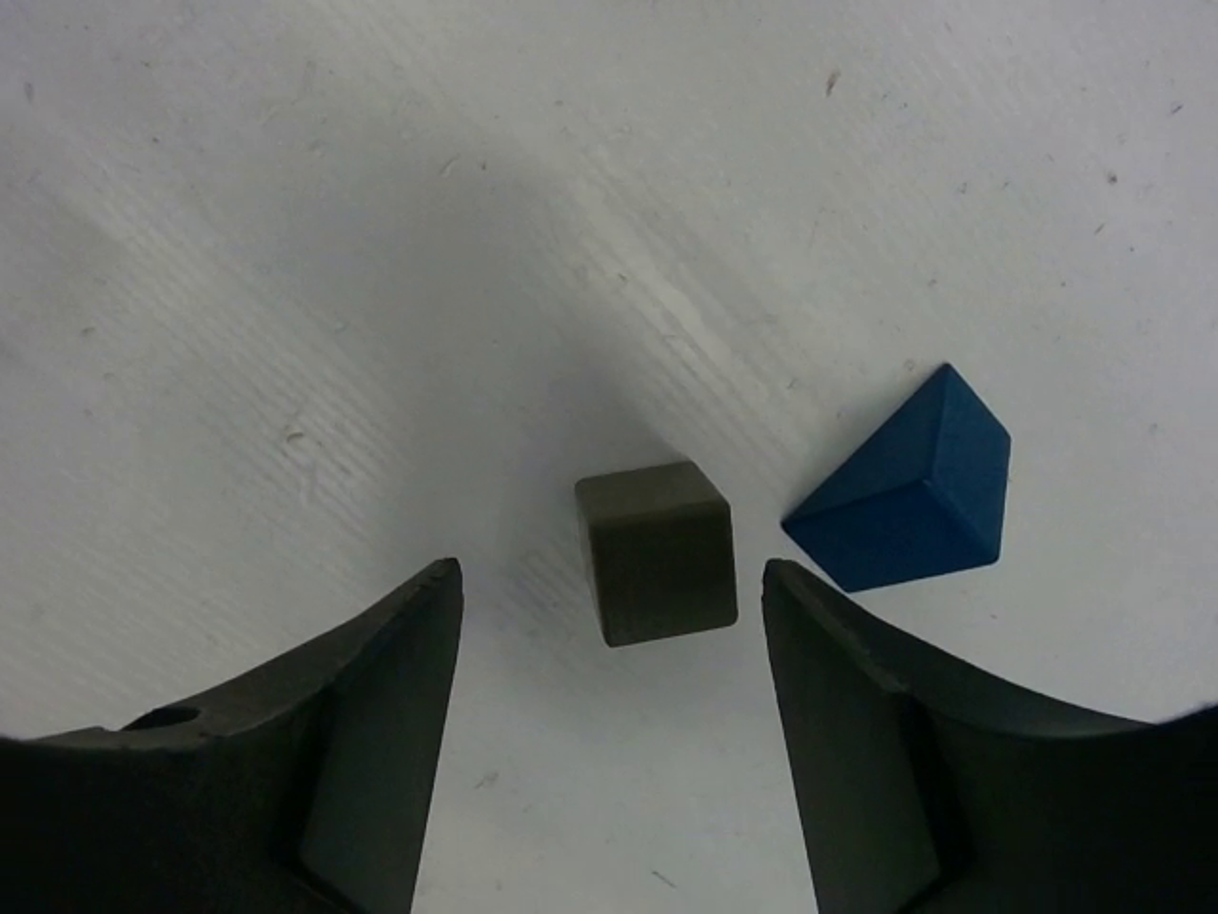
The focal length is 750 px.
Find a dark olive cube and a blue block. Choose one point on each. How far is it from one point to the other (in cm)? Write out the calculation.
Dark olive cube: at (657, 553), depth ≈ 15.0 cm
Blue block: at (910, 486), depth ≈ 15.8 cm
Difference across the image ≈ 5.5 cm
Depth difference = 15.8 − 15.0 = 0.8 cm
Straight-line distance = √(difference across the image² + depth difference²) = √(5.5² + 0.8²) = 5.6 cm
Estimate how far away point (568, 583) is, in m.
0.180
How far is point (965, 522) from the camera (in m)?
0.160
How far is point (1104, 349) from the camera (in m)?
0.184
